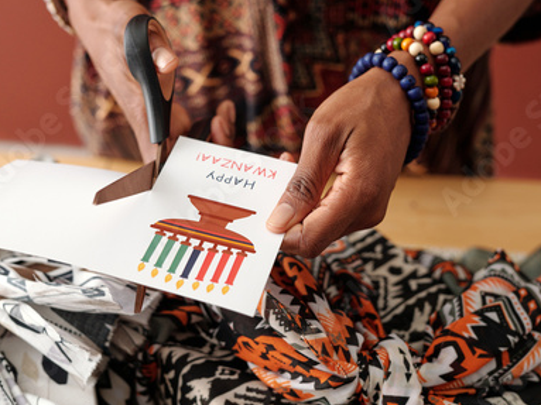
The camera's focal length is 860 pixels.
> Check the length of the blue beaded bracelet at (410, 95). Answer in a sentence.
I'd guess 7 cm.
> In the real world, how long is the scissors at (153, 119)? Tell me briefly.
Around 19 cm long.
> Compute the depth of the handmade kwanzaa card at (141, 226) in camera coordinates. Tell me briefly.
About 52 cm from the camera.
